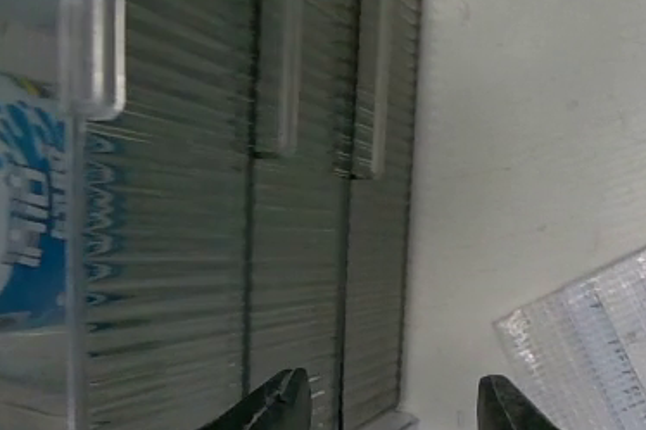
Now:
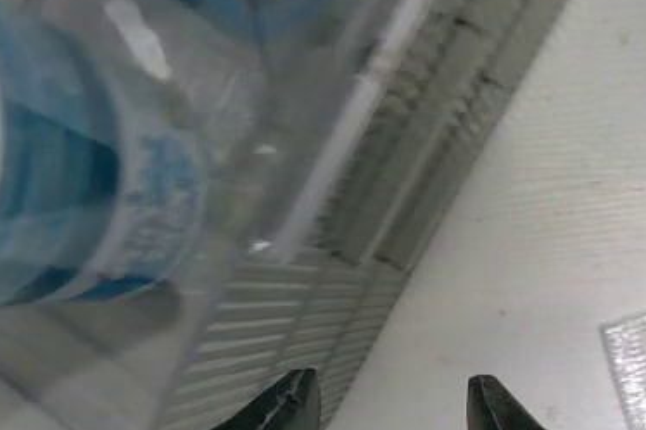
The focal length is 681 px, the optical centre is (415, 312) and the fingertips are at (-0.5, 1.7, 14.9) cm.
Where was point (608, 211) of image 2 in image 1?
[481, 197]
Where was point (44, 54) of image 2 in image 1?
out of view
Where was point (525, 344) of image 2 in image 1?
[419, 353]
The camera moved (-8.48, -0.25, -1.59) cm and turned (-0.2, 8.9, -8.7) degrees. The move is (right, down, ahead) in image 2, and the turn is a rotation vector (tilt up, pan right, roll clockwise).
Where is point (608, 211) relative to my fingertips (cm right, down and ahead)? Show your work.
Same point in image 1: (481, 197)
Lens distortion: small
With the camera's turn undone = (481, 197) rotated by (0.2, -8.9, 8.7) degrees = (392, 198)
Disparity in x = 392 − 608 = -216 px
Pixels from centre = 392 − 415 = -23 px
Depth = (focal length × move right − pixels from centre × move ahead) / disparity = (681 × (-8.48) − (-23) × (-1.59)) / (-216) = (-5774.88 − 36.57) / (-216) = -5811.45 / (-216) = 26.9 cm
Right of the camera = (x − centre x) × depth / focal length = (608 − 415) × 26.9 / 681 = 7.6 cm
Down from the camera = (y − centre y) × depth / focal length = (211 − 312) × 26.9 / 681 = -4.0 cm
Offset = (right, down, depth) − fingertips = (7.6, -4.0, 26.9) − (-0.5, 1.7, 14.9) = (8.1, -5.7, 12.0) cm
If I closed now, would that point be between the fingertips? no
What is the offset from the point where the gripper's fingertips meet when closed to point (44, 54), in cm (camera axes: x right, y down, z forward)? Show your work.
Same point in image 1: out of view, so can't triangulate
Depth by eye ≈ 13.5 cm
Right of the camera ≈ -7.5 cm
Down from the camera ≈ -5.2 cm
Offset = (right, down, depth) − fingertips = (-7.5, -5.2, 13.5) − (-0.5, 1.7, 14.9) = (-7.0, -6.9, -1.4) cm
If I closed now, would that point be between the fingertips? no
